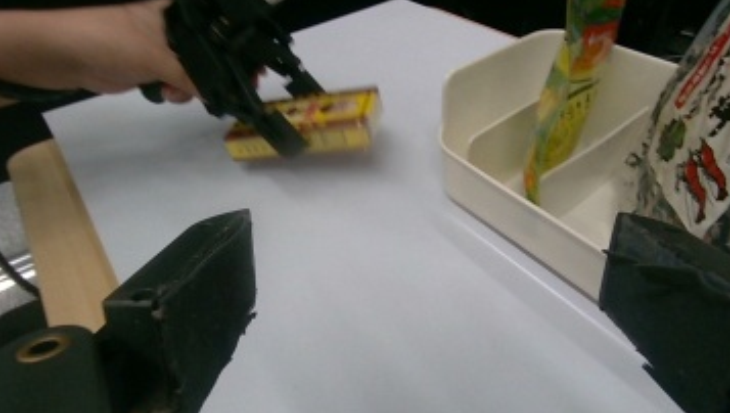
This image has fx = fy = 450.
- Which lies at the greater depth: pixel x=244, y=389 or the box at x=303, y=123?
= box at x=303, y=123
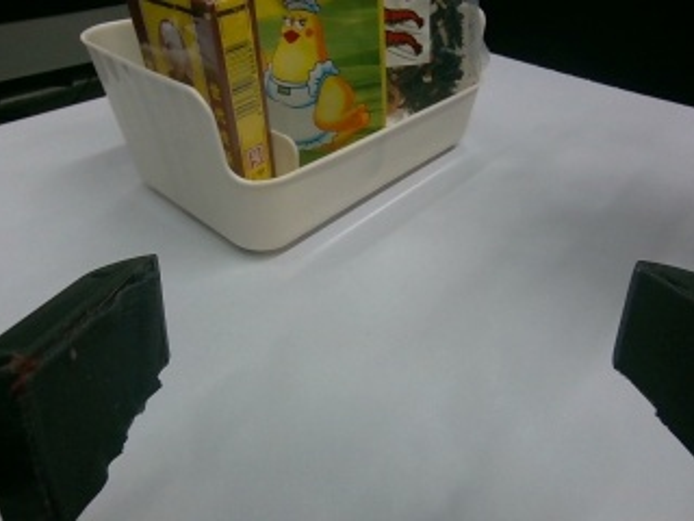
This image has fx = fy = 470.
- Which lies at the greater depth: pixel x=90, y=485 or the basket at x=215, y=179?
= basket at x=215, y=179
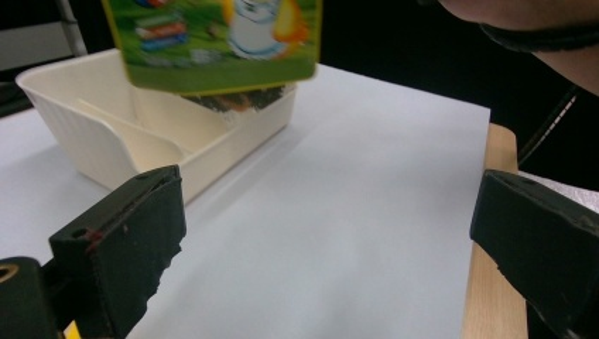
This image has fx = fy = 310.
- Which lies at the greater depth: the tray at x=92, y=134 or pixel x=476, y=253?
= pixel x=476, y=253
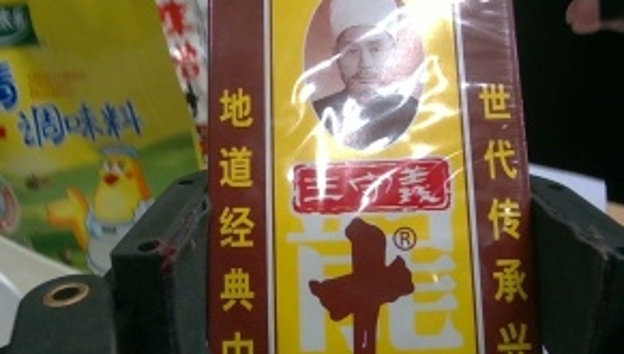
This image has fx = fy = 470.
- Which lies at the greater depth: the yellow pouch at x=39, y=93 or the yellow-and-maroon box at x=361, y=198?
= yellow pouch
